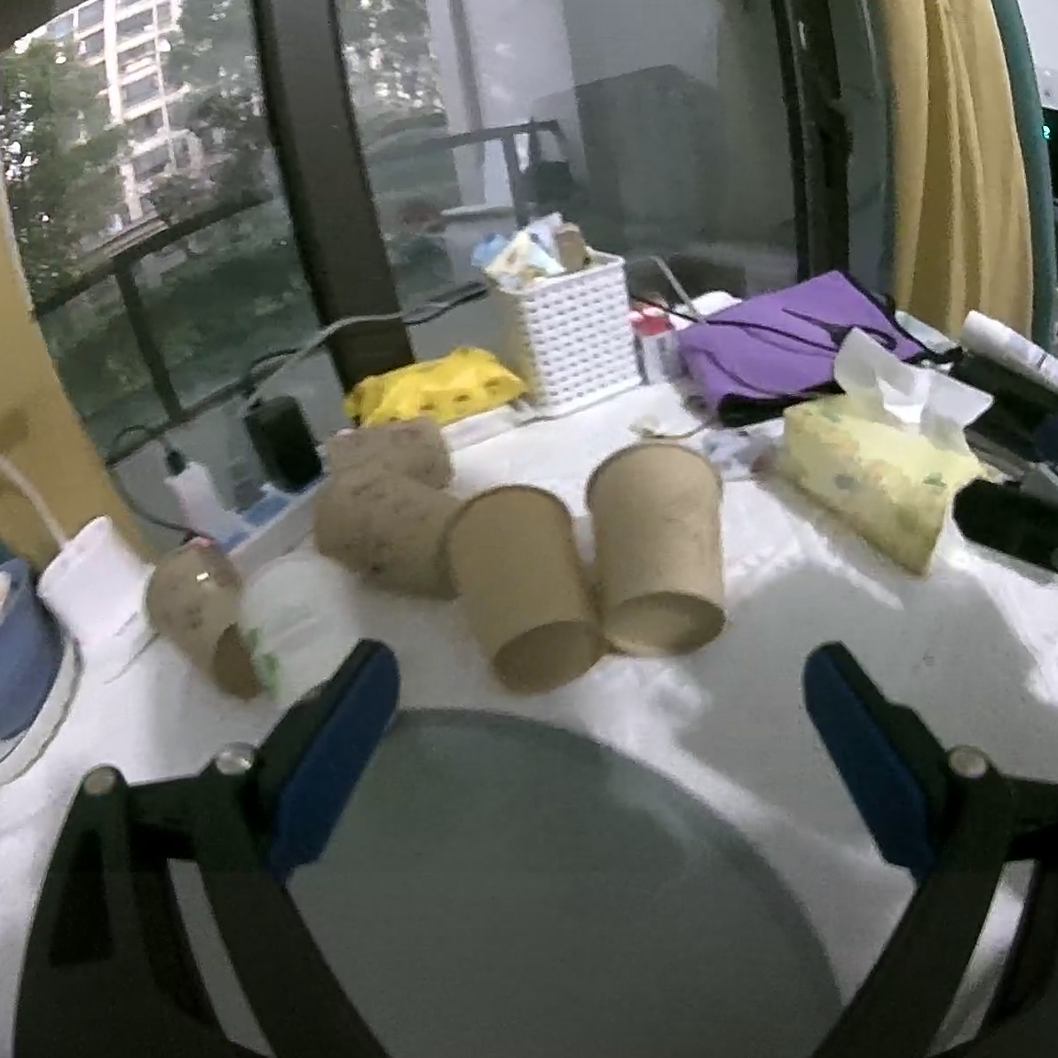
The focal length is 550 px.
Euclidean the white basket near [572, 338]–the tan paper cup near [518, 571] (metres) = 0.250
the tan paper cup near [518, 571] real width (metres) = 0.056
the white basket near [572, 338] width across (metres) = 0.099
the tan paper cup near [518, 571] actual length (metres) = 0.097
